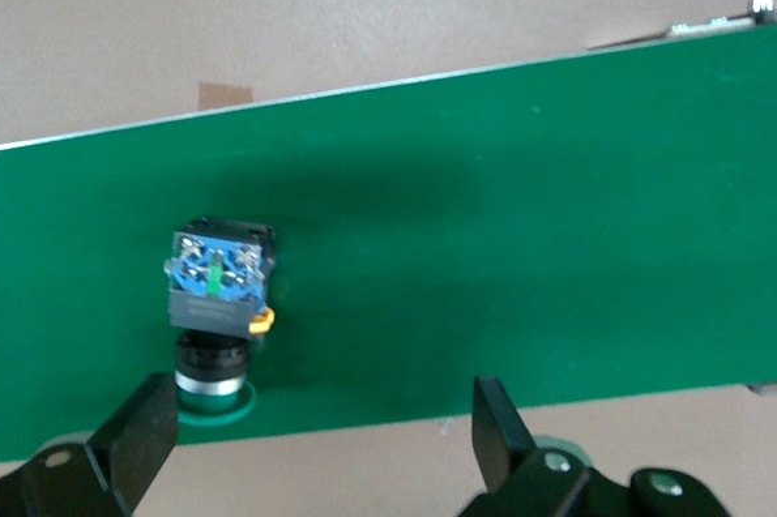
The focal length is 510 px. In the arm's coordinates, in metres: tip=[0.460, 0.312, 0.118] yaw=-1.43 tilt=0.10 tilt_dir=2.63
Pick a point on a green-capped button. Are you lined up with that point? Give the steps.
Green-capped button: at (216, 310)
Where the gripper would land: (343, 319)
Offset right in the image ≈ -0.043 m
Offset up in the image ≈ 0.018 m
Image right, in the arm's axes = (cos(yaw), sin(yaw)) = (cos(-1.43), sin(-1.43)) = (0.140, -0.990)
Image up, in the arm's axes = (-sin(yaw), cos(yaw)) = (0.990, 0.140)
Move = offset right · image right + offset up · image up = -0.043 · (0.140, -0.990) + 0.018 · (0.990, 0.140) = (0.012, 0.045) m
Target = tip + move = (0.460, 0.312) + (0.012, 0.045) = (0.472, 0.357) m
Length of the move = √(0.012² + 0.045²) = 0.047 m
Lined up (within 0.02 m)? 0.047 ≥ 0.02, so no
